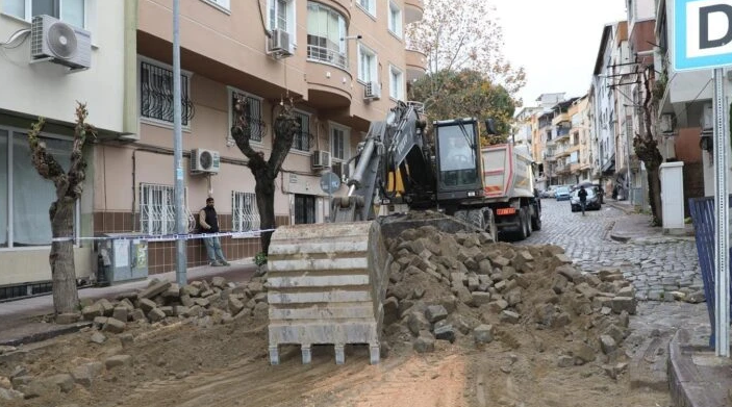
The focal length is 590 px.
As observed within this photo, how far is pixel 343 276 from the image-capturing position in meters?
5.83

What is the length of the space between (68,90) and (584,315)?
30.6 feet

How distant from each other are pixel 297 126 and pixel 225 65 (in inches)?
123

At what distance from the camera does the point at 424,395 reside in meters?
4.88

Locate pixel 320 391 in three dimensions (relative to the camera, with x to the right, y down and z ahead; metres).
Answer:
(-0.39, 1.62, 5.09)

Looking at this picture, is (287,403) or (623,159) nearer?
(287,403)

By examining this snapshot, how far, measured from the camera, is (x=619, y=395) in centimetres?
471

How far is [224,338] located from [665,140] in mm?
20773

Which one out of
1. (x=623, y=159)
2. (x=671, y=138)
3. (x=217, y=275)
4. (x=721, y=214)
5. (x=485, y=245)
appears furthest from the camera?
(x=623, y=159)

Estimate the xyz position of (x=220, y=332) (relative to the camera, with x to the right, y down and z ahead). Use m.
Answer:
(-1.78, 1.58, 7.27)

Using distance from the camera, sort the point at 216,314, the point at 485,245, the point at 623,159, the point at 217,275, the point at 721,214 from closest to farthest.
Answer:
the point at 721,214, the point at 216,314, the point at 485,245, the point at 217,275, the point at 623,159

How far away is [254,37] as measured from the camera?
50.1ft

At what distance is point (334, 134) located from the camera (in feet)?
70.3

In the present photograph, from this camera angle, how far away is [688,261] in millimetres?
11389

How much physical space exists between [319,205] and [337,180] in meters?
11.5

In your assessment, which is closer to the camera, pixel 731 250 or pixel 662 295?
pixel 731 250

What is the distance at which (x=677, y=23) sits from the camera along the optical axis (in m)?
4.77

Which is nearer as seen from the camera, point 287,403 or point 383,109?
point 287,403

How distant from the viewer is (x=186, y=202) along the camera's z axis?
46.6 feet

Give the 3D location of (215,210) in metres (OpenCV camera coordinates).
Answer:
(-3.66, 0.18, 14.50)

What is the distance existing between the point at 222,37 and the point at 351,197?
8097 mm

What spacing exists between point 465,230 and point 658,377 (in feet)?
21.5

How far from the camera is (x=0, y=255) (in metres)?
10.3
